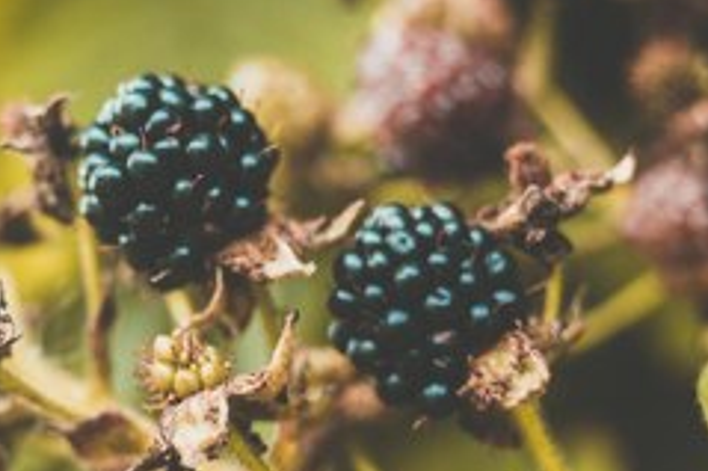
The range from the camera to the blackberry at column 173, row 176 is 14.3 centimetres.
The estimated distance from the point at column 170, row 137 to the blackberry at column 173, row 176 is 0.3 centimetres.
The z-distance from the camera to the point at column 617, row 380 is 25.9 centimetres.
